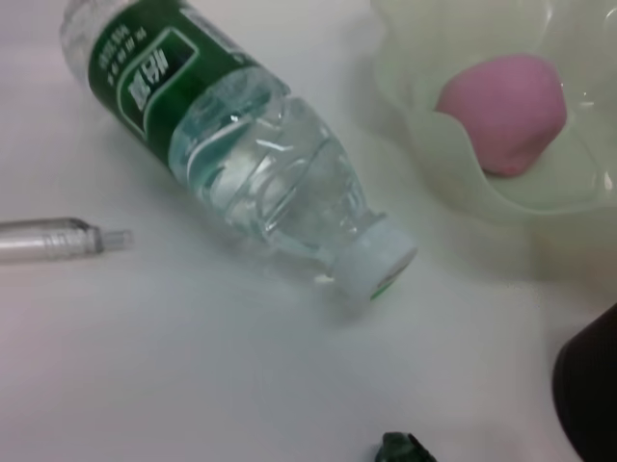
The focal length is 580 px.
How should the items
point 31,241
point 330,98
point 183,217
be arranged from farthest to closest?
point 330,98
point 183,217
point 31,241

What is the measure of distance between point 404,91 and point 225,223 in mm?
108

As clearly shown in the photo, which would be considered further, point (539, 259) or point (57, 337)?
point (539, 259)

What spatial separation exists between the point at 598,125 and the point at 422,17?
0.13 metres

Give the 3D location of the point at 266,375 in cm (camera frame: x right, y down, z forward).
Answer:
(-1.8, 5.4, 21.8)

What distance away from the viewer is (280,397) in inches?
8.43

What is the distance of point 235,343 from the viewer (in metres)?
0.22

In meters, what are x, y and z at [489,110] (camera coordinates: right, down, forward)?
(0.084, -0.059, 0.285)

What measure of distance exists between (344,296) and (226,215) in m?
0.06

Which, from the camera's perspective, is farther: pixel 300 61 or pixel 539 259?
pixel 300 61

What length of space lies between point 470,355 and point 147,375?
130 mm

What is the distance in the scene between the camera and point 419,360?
23.8 cm

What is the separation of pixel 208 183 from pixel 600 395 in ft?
0.55

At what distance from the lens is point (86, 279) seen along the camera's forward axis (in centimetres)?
22.4

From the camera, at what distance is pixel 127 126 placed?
24.7cm

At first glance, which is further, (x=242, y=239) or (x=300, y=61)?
(x=300, y=61)

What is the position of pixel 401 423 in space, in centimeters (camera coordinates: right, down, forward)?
(3.2, 7.2, 22.0)

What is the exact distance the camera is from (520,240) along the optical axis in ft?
0.96

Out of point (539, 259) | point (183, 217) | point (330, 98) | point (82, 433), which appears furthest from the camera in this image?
point (330, 98)

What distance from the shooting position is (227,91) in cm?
22.4

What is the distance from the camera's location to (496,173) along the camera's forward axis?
0.31 m

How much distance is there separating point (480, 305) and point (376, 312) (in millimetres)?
51

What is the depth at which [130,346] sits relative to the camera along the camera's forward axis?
0.697 feet
